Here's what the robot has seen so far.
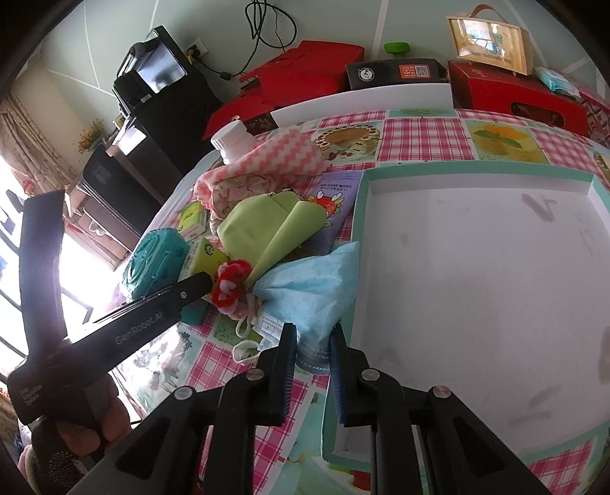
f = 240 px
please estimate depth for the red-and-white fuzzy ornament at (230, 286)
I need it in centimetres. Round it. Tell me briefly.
Depth: 16 centimeters.
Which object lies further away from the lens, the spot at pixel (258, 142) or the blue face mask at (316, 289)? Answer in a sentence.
The spot at pixel (258, 142), it's more distant.
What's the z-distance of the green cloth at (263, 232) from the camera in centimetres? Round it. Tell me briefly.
Looks like 21 centimeters.
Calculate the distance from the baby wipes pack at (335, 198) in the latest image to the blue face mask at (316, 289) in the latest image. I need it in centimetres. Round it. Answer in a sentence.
It comes to 12 centimeters.
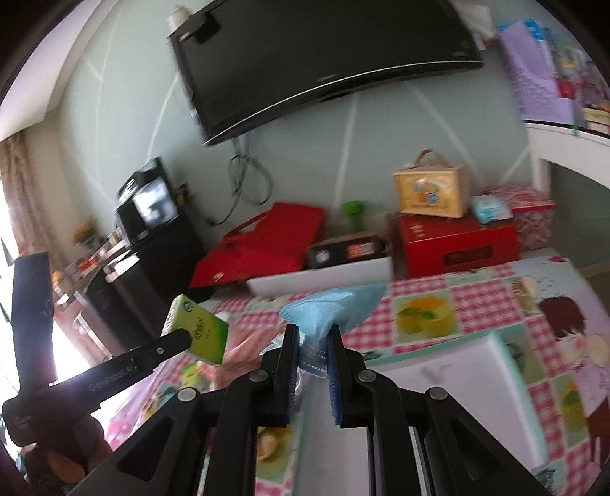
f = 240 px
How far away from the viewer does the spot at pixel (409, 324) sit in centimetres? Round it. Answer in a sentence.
Its depth is about 37 centimeters.
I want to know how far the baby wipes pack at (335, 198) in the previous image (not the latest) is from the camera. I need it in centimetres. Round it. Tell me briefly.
22 centimeters, roughly.
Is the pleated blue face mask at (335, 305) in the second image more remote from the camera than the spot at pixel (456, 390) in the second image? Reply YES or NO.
NO
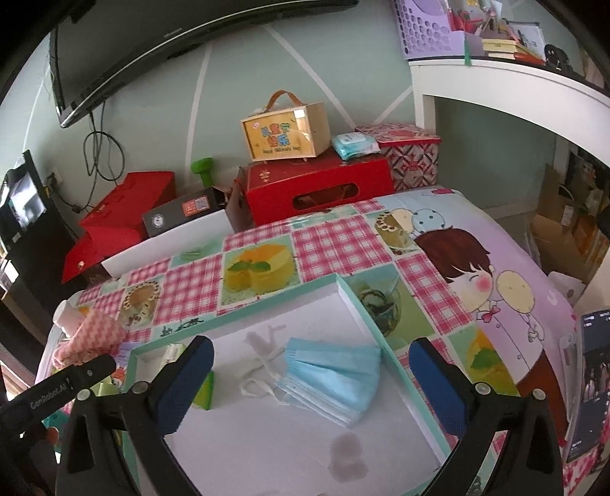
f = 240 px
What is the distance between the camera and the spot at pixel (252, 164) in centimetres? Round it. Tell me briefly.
Roughly 61 centimeters from the viewpoint.
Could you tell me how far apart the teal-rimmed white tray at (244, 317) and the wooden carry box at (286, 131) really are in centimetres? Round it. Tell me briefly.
Around 44 centimeters, point to point.
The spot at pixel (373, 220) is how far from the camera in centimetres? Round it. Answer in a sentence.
The depth is 36 centimeters.
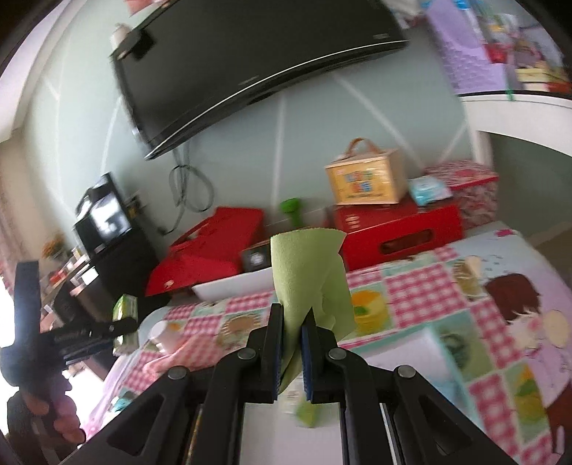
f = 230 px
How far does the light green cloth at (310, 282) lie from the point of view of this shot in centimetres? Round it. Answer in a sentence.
The light green cloth at (310, 282) sits about 11 centimeters away.
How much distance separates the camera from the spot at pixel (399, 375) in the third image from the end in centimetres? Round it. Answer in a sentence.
It's 29 centimeters away.
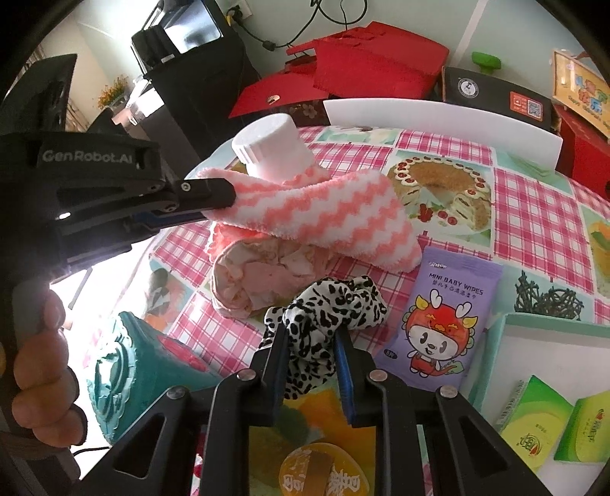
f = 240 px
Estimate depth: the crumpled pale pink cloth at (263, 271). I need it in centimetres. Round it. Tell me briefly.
Looks like 15 centimeters.
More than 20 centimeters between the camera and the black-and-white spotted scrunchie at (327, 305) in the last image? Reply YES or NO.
NO
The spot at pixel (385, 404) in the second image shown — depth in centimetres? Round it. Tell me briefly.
Looks like 6 centimeters.
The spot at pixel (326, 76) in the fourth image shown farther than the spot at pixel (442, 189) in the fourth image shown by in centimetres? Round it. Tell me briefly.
by 12 centimeters
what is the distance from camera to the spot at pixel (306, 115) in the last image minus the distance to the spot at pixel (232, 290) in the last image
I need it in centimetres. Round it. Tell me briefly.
Something like 35 centimeters.
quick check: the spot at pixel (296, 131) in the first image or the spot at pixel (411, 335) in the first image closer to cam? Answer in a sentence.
The spot at pixel (411, 335) in the first image is the nearer one.
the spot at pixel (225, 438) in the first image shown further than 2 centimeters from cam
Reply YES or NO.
YES
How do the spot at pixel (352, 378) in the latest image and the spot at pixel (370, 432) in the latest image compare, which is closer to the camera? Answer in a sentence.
The closer one is the spot at pixel (352, 378) in the latest image.
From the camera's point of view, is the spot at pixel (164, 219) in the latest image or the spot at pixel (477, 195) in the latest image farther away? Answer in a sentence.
The spot at pixel (477, 195) in the latest image is more distant.
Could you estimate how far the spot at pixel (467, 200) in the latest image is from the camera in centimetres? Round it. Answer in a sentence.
That's 17 centimeters.
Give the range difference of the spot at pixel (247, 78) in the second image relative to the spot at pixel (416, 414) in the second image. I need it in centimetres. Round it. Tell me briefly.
by 42 centimeters
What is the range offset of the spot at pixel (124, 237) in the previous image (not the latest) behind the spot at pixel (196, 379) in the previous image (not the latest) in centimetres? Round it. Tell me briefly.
Roughly 69 centimeters farther from the camera.
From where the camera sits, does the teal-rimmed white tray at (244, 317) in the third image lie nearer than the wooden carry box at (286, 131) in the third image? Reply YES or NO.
YES
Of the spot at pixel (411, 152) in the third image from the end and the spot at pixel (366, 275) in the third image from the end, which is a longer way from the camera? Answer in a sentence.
That would be the spot at pixel (411, 152) in the third image from the end.
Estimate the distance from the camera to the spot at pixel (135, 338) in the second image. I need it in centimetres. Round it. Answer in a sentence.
I'd estimate 67 centimeters.
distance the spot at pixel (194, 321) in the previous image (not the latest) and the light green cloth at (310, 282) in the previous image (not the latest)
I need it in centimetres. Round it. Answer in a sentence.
That's roughly 51 centimeters.
